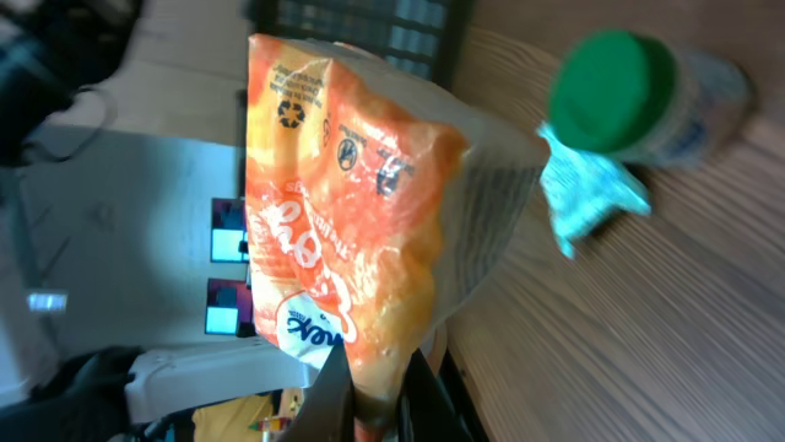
Is the gripper opening of 4 cm too narrow to fit around the round green cap at 611,93? Yes or no? Answer: yes
Which way, up or down in the image, would the round green cap at 611,93 have to slide to end up at the teal packet? Answer: down
